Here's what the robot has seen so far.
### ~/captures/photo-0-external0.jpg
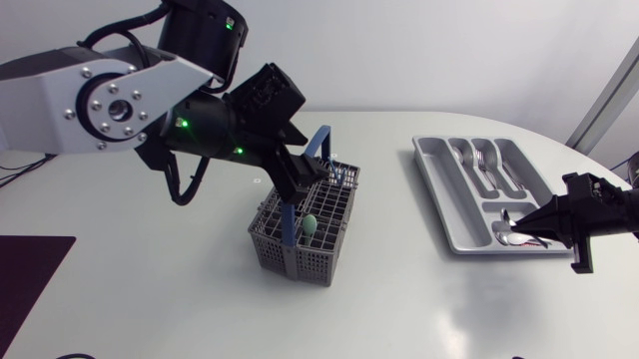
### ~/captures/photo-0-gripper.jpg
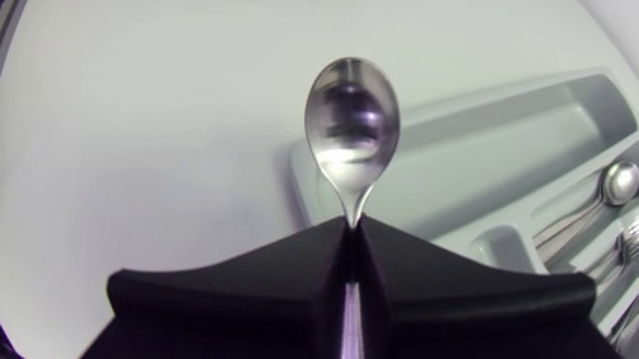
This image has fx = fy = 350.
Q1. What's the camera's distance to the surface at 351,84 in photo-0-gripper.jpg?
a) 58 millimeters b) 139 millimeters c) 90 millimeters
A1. c

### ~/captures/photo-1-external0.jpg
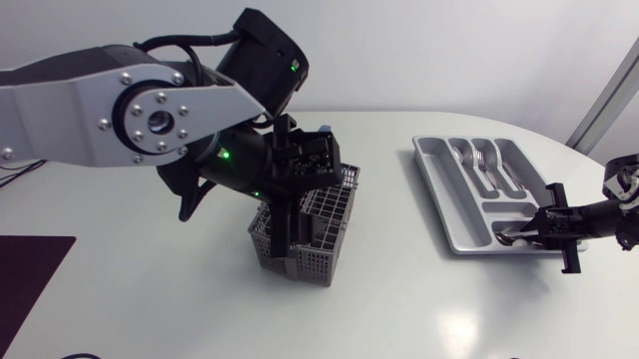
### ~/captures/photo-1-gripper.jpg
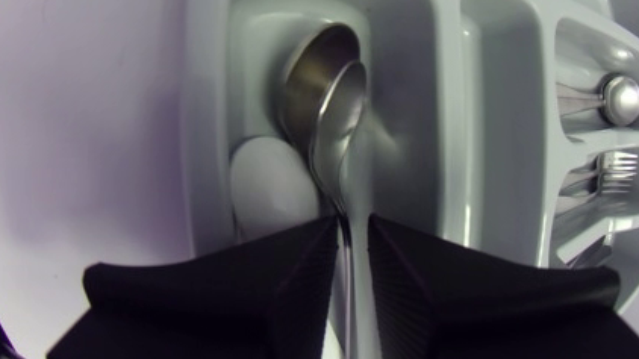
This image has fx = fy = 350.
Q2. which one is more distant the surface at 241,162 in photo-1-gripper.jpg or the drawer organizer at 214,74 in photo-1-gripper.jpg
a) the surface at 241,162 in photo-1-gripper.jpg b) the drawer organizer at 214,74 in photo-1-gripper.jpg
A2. a

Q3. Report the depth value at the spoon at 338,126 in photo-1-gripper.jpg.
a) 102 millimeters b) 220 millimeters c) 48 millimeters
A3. a

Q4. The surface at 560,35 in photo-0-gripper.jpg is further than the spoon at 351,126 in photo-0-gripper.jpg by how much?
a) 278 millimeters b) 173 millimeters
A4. a

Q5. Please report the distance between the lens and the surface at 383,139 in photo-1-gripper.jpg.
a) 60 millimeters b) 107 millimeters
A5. b

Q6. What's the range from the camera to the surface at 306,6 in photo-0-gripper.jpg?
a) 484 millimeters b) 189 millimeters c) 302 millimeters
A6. c

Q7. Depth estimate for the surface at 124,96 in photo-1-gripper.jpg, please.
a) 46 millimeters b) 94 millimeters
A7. b

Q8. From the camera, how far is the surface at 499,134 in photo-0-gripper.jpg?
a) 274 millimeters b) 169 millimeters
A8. a

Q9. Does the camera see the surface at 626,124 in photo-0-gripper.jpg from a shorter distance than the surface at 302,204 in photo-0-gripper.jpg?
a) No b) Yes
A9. a

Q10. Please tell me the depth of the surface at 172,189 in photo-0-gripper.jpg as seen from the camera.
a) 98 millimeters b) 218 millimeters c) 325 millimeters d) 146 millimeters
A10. b

